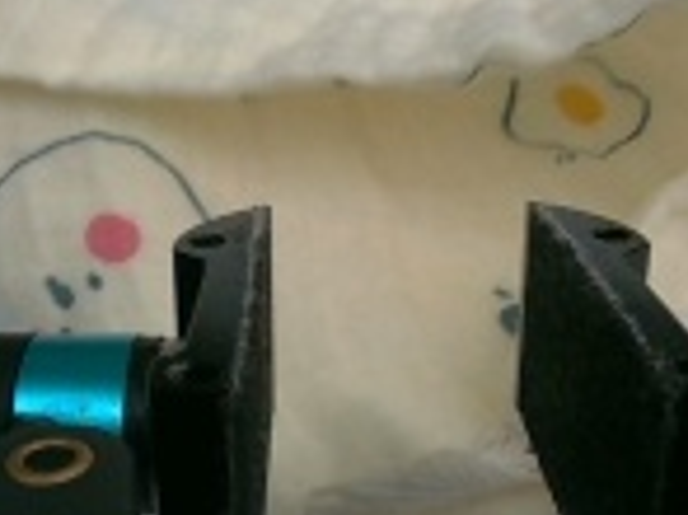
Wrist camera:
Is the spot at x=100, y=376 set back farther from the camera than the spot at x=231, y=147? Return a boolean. False
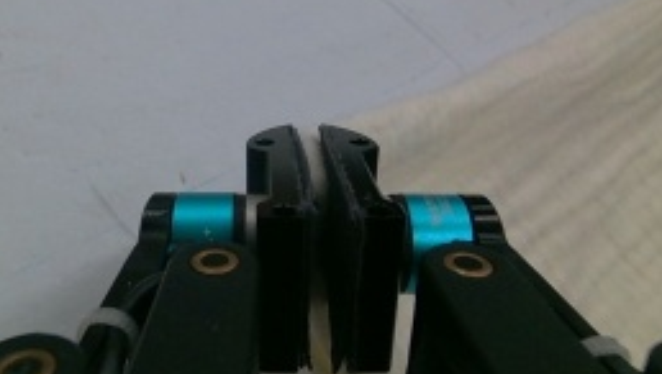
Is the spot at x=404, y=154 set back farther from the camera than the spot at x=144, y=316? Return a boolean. True
